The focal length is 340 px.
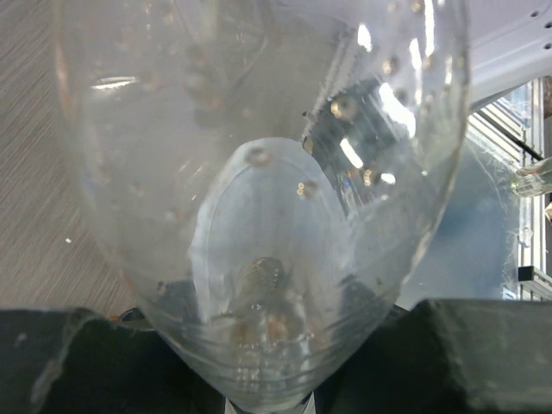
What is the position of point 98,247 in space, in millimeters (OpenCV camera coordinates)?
(-189, 41, 356)

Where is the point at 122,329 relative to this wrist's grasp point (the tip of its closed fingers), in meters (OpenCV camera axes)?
(-0.011, -0.007, -0.117)

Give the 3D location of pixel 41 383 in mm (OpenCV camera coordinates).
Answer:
(-21, 15, 29)

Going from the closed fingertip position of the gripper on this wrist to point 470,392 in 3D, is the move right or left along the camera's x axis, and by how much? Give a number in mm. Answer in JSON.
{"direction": "right", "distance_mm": 20}

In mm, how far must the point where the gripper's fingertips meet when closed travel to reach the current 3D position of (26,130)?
352

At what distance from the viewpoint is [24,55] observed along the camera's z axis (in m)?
0.379

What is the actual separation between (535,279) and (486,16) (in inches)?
20.52

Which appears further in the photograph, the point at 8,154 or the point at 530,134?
the point at 530,134

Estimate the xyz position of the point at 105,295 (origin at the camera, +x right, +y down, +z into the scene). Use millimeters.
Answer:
(-176, 89, 346)

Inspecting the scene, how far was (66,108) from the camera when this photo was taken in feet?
1.239

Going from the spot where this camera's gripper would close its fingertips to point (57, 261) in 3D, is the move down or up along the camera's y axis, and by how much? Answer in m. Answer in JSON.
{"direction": "down", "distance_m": 0.035}

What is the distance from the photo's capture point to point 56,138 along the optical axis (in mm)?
369

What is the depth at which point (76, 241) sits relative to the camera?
349mm

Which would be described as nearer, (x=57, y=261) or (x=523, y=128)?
(x=57, y=261)

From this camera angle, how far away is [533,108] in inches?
34.76

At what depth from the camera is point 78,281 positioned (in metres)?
0.339

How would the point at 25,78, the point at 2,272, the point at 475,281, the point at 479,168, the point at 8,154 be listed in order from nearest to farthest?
the point at 2,272, the point at 8,154, the point at 25,78, the point at 475,281, the point at 479,168

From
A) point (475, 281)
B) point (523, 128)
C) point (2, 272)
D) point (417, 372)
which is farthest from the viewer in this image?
point (523, 128)

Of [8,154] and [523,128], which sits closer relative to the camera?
[8,154]

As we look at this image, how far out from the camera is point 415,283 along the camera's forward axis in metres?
0.532

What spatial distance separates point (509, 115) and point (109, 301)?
936mm

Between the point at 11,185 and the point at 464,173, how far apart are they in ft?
2.380

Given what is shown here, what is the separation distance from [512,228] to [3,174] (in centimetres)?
84.1

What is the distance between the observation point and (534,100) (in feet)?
2.947

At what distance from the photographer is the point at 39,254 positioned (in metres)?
0.331

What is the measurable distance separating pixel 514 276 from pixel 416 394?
2.522ft
